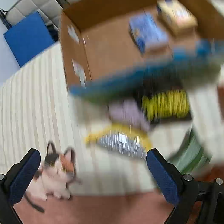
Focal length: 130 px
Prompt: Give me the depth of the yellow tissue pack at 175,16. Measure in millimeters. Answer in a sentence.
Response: The yellow tissue pack at 175,16 has a depth from the camera of 237 mm.

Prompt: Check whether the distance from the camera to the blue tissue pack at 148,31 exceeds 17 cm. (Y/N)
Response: Y

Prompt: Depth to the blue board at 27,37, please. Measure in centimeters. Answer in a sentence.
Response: The blue board at 27,37 appears at a camera distance of 58.5 cm.

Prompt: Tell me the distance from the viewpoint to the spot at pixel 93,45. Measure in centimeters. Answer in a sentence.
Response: The range from the camera to the spot at pixel 93,45 is 32.7 cm.

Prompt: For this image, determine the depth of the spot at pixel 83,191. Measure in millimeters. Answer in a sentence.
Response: Seen from the camera, the spot at pixel 83,191 lies at a depth of 287 mm.

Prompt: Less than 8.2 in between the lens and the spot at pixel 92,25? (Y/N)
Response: N

